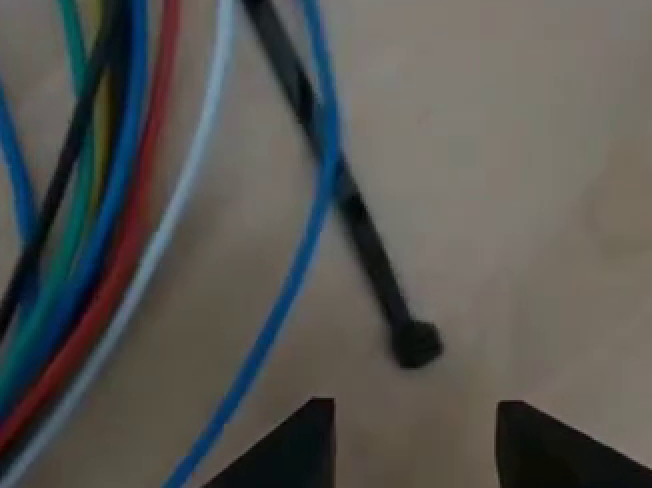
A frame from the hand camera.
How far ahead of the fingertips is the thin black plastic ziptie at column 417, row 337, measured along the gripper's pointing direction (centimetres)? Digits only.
1.3
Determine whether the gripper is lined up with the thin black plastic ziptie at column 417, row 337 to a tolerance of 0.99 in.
Yes
